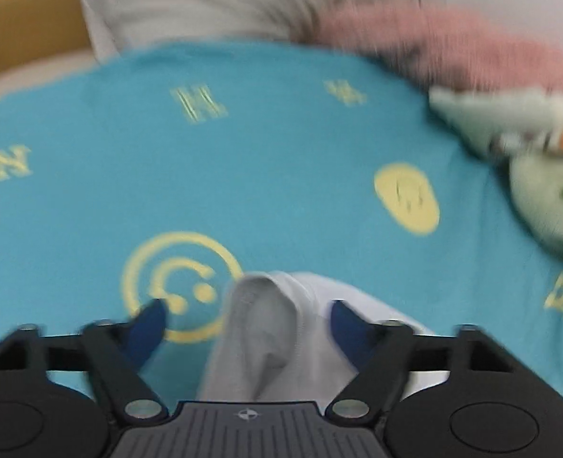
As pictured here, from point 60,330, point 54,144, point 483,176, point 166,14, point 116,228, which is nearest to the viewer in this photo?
point 60,330

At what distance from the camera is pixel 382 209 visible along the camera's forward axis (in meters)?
0.20

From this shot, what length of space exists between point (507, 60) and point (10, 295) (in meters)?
0.43

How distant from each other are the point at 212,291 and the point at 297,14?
1.399 feet

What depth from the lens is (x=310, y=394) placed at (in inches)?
4.76

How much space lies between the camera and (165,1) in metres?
0.37

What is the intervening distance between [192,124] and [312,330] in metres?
0.17

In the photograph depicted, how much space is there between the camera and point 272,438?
5.6cm

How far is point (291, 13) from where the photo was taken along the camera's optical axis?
0.42 meters

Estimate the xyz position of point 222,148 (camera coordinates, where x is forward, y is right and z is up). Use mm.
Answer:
(216, -37, 50)

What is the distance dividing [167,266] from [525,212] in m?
0.26

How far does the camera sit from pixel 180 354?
0.421 feet

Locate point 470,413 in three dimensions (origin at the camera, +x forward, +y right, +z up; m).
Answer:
(0.058, 0.040, -0.037)

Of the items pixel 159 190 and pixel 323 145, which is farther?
pixel 323 145

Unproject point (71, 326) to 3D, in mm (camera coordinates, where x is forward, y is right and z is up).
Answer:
(131, -91, -43)

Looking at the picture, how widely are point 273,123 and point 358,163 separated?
0.213ft

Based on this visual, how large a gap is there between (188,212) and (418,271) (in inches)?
4.96

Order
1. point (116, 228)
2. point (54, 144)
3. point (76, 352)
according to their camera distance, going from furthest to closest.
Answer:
point (54, 144), point (116, 228), point (76, 352)

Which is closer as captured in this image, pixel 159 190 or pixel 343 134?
pixel 159 190

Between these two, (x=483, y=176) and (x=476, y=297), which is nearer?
(x=476, y=297)

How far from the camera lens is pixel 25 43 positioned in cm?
41.9

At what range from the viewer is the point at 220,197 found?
0.623 ft

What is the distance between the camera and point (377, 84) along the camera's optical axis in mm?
314
